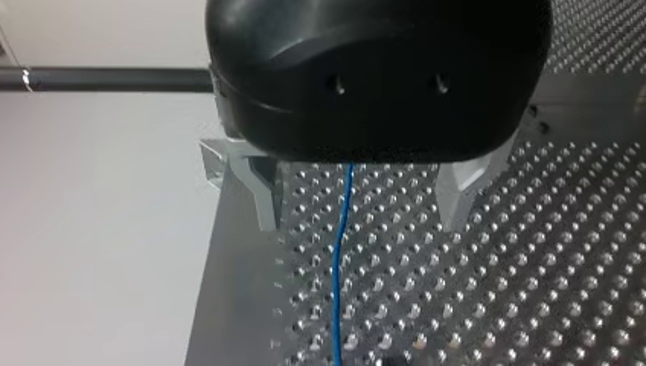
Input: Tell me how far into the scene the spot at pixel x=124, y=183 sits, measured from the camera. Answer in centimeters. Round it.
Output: 39 centimeters
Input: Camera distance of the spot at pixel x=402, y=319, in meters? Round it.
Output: 0.28 meters
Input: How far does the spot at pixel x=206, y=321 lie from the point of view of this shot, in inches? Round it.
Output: 11 inches
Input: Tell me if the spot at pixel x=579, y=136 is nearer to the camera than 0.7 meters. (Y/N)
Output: Y
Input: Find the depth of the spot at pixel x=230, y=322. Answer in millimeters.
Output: 276 millimeters
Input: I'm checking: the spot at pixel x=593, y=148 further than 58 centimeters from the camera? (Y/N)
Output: N
